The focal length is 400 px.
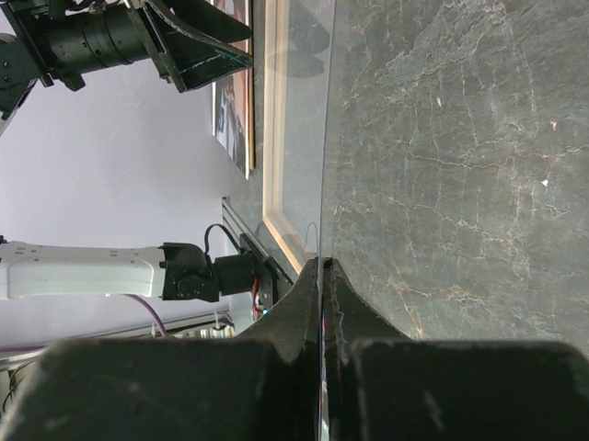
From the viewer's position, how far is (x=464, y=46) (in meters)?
0.195

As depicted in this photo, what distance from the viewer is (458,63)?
0.200 meters

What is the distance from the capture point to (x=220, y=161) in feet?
2.987

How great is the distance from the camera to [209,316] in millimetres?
954

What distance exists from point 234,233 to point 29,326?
470 millimetres

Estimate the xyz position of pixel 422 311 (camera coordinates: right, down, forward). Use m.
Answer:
(0.084, 0.060, 0.253)

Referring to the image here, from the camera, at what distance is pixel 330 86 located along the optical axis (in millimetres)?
343

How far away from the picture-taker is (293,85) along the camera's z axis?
42.8 cm

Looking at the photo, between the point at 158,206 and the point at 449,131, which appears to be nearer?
the point at 449,131

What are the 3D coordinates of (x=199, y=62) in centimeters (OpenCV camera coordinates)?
(-10.0, -16.8, 43.0)

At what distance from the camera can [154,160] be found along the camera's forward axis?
2.829ft

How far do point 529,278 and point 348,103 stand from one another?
19.9 cm

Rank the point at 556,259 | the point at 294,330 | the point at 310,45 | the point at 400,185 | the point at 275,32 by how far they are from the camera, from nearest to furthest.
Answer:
the point at 294,330, the point at 556,259, the point at 400,185, the point at 310,45, the point at 275,32

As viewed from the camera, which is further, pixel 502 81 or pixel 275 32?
pixel 275 32

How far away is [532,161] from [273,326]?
0.471 ft

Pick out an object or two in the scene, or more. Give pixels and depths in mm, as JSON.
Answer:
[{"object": "thin pane", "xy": [329, 138], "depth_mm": 357}]

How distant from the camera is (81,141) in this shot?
2.642 ft

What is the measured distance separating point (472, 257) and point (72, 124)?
80.8 cm
